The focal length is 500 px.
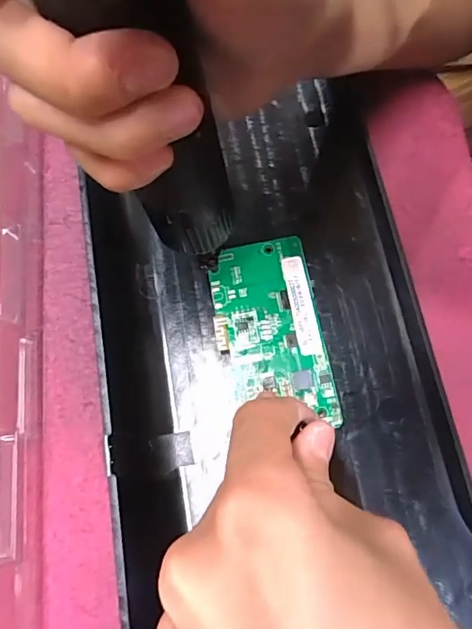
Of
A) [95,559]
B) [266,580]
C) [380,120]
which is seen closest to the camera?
[266,580]

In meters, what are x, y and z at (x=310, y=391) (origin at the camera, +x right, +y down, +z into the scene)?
(0.036, 0.035, 0.225)

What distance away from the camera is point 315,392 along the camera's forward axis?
225 millimetres

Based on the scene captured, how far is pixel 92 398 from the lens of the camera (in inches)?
9.64

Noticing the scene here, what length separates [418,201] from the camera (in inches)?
10.04

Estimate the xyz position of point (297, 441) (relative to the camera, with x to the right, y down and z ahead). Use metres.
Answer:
(0.024, 0.045, 0.175)

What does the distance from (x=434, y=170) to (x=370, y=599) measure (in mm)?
219

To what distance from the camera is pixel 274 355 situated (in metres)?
0.232

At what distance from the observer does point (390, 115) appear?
27.0cm

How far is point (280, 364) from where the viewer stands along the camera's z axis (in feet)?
0.755

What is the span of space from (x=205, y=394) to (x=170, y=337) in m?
0.033

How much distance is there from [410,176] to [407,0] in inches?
3.30

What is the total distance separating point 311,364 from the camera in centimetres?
22.8

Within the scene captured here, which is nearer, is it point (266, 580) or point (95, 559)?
point (266, 580)

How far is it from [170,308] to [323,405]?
87 mm

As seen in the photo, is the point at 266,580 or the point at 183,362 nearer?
the point at 266,580

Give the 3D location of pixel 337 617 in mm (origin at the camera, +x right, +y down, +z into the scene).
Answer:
(24, 67, 110)

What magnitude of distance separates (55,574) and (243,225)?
17.9 centimetres

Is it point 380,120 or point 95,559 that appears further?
point 380,120

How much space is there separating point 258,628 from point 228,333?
0.462ft

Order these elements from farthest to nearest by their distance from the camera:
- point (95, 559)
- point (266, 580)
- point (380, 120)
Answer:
1. point (380, 120)
2. point (95, 559)
3. point (266, 580)

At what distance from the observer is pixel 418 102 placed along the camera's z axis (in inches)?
10.69

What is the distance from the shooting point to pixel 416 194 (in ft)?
0.843
